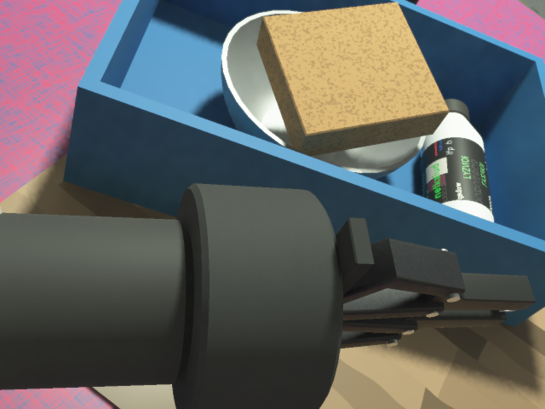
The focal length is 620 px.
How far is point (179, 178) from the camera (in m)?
0.34
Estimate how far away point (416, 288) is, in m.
0.20
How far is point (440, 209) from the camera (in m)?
0.33
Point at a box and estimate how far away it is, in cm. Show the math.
Pixel: (349, 77)
Opposite edges: (272, 89), (425, 62)
Apparent size = sqrt((425 - 272)^2 + (89 - 62)^2) = 155 px
Actual size ≈ 9.4 cm
Distance = focal length * actual size / apparent size = 620 * 9.4 / 155 = 37.6 cm
